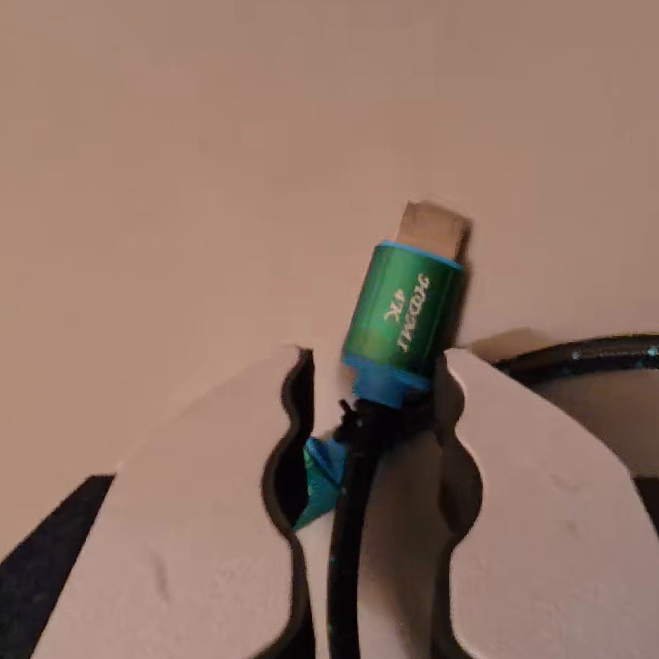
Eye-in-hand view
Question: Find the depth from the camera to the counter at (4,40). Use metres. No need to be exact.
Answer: 0.20 metres

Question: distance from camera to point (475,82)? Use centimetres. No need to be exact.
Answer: 15 centimetres

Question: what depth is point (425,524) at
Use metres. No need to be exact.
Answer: 0.15 metres

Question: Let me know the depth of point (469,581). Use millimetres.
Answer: 74 millimetres

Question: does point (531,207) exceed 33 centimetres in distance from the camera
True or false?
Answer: false

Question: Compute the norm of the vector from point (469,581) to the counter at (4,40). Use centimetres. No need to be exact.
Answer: 19 centimetres

